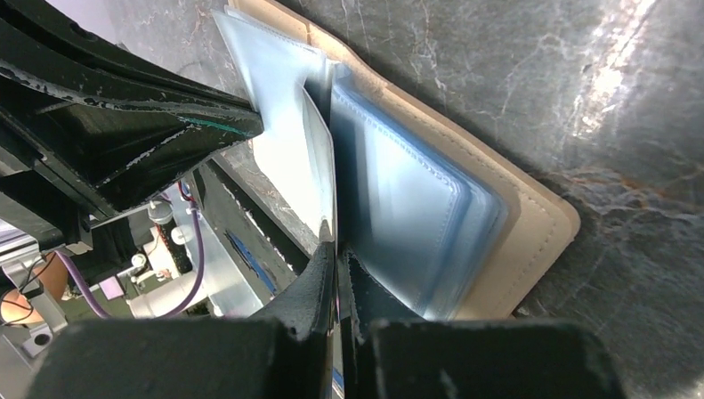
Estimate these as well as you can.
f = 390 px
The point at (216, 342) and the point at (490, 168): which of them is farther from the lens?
point at (490, 168)
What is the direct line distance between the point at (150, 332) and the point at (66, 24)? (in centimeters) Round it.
16
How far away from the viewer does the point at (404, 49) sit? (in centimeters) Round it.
10
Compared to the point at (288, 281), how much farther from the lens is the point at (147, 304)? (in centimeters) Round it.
59
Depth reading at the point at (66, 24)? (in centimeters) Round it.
14
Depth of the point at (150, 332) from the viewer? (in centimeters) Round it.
3
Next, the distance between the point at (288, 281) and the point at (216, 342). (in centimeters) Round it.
25
